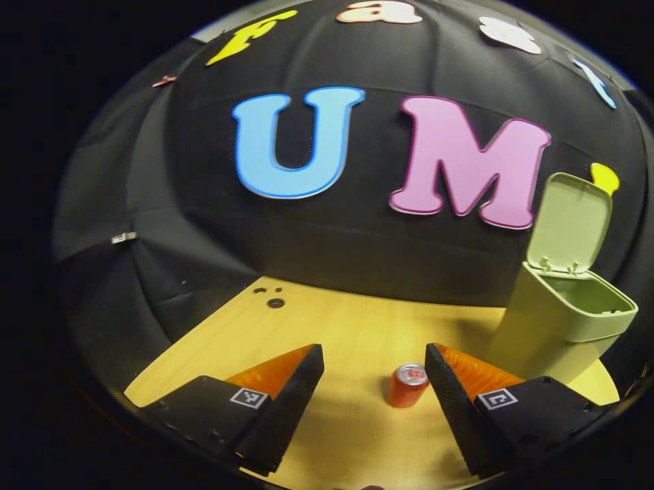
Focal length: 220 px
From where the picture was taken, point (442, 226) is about 444 mm away.
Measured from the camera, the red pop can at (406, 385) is 235 mm away.
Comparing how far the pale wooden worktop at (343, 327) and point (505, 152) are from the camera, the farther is the pale wooden worktop at (343, 327).
